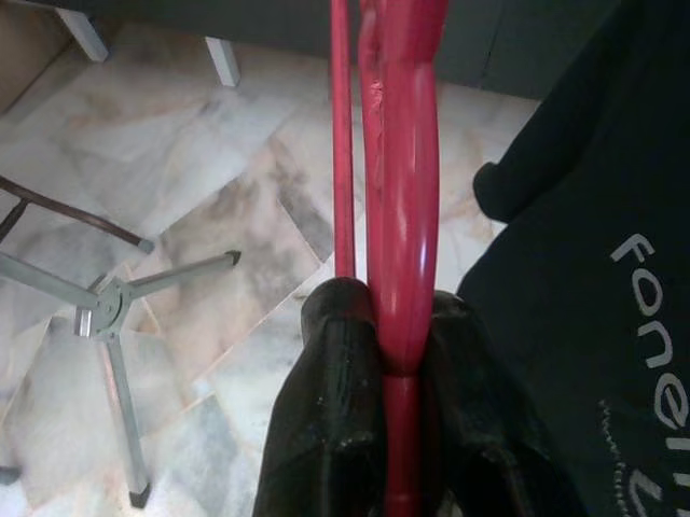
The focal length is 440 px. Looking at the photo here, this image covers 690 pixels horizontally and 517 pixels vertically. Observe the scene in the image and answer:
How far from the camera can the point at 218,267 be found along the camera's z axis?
891mm

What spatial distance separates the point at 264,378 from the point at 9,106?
1.044 m

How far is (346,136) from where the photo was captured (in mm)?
142

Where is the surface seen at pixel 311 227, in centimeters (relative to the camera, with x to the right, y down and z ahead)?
(-8.4, -6.7, 97.3)

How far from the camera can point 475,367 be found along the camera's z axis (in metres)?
0.064

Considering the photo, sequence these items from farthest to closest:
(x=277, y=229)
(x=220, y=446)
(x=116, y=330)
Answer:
(x=277, y=229), (x=220, y=446), (x=116, y=330)

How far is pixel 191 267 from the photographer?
0.820 m

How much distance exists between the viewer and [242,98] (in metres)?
1.152

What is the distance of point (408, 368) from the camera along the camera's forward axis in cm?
7.1

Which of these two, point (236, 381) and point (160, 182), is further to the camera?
point (160, 182)

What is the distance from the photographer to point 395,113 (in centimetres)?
6.7

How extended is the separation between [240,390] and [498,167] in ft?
2.101

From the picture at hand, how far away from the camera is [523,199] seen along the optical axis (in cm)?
35.7

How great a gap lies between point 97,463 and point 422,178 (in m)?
0.929

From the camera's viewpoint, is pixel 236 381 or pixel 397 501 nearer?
pixel 397 501

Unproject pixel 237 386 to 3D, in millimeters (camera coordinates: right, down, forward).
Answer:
(-210, 242, 826)

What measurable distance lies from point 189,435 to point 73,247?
50.2 centimetres

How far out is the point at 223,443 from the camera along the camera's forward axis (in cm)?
78.5

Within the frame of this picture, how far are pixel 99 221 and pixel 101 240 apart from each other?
0.314ft

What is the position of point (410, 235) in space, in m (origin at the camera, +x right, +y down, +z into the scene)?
(0.009, -0.003, 0.066)

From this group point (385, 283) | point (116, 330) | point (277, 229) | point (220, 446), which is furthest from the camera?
point (277, 229)

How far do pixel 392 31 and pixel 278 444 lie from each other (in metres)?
0.062

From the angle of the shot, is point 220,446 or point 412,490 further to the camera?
point 220,446
